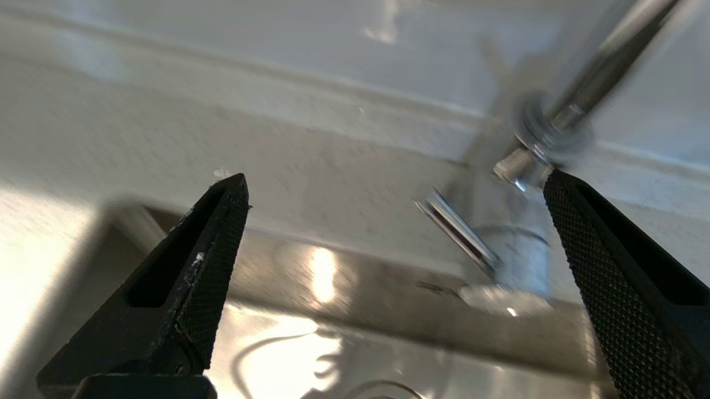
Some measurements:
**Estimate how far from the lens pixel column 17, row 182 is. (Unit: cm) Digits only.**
23.1

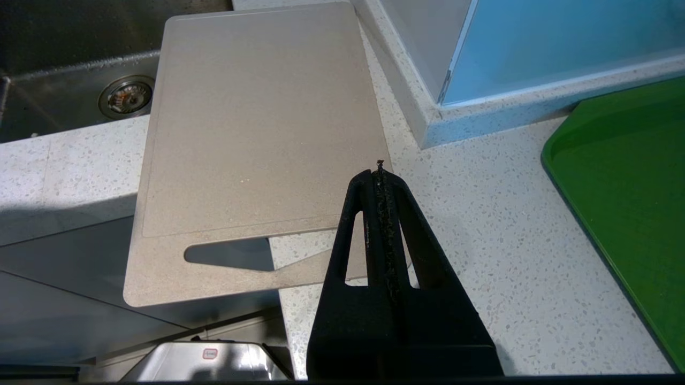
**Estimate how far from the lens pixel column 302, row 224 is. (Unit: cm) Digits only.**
31.2

